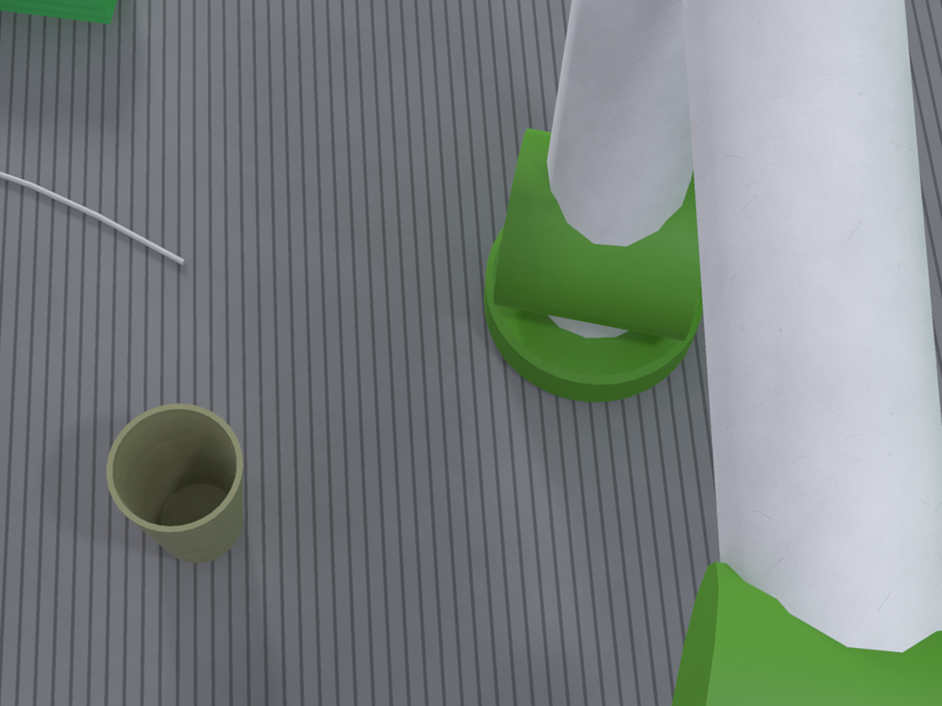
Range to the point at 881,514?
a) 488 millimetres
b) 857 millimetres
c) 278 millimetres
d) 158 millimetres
a
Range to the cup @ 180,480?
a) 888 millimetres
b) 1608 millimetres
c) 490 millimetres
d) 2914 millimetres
a
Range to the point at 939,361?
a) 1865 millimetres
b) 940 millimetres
b
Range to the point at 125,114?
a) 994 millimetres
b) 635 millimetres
a
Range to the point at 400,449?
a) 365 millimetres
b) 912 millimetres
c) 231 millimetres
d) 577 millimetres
b
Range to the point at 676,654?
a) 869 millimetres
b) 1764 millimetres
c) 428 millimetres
a
